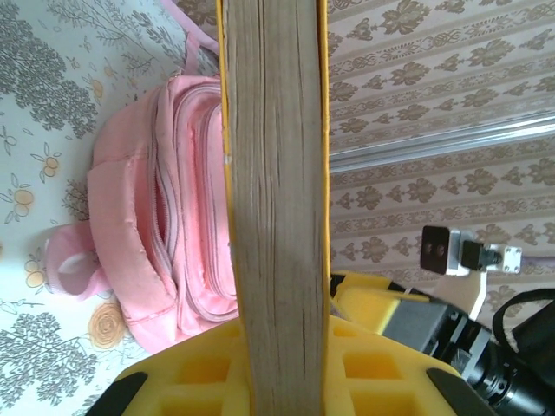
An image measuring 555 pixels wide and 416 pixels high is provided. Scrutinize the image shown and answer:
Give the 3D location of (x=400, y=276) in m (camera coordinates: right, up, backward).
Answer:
(0.291, -0.164, -0.820)

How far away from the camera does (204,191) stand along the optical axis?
0.33 meters

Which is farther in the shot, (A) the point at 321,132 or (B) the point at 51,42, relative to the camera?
(B) the point at 51,42

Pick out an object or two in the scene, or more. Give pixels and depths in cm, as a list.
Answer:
- page block [277, 216]: 5.6 cm

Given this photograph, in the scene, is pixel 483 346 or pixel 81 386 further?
pixel 81 386

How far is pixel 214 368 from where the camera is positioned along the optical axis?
7.0 centimetres

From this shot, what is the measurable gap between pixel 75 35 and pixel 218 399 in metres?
0.36

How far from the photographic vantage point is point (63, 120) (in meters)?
0.28

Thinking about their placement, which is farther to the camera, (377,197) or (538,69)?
(377,197)

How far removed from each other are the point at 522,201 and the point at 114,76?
0.84 m

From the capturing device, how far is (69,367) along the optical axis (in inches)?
10.26

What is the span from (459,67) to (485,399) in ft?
1.87

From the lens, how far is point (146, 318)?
28.7 cm

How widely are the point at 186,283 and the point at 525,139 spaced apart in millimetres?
856

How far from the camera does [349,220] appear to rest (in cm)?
91.3

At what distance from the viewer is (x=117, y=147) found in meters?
0.30

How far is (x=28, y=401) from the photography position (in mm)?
232

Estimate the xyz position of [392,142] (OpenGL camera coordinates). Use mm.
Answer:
(296, 174, -890)
